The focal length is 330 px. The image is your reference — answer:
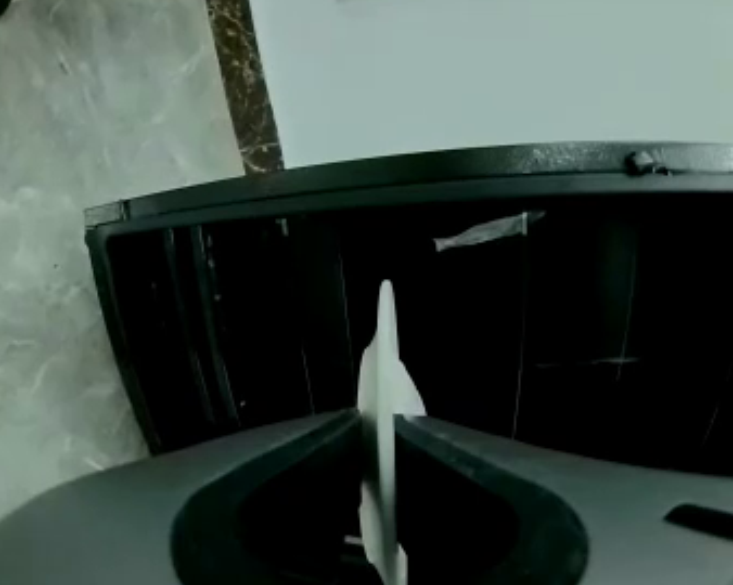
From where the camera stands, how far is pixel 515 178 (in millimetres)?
187

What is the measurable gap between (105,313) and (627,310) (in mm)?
703

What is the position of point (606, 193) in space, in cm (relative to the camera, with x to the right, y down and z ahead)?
(15.3, -6.0, 17.5)

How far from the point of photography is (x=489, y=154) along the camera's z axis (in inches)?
7.34

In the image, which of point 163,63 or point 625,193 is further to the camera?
point 163,63

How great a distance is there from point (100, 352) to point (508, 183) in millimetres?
459

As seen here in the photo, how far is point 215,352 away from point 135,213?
0.550ft

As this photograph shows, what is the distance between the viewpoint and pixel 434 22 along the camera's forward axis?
403 millimetres

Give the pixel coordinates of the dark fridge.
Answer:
(640, 339)

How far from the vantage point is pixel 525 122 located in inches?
17.48

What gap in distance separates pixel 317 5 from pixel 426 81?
22.6 centimetres

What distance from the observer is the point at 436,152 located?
0.636ft

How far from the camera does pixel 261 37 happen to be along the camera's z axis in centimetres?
46.2

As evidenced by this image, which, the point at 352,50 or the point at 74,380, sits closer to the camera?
the point at 74,380

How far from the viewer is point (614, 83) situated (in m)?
0.38

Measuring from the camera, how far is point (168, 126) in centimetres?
41.5

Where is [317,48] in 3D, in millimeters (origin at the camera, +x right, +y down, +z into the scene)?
(-82, -407, 458)

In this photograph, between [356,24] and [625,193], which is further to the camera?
[356,24]
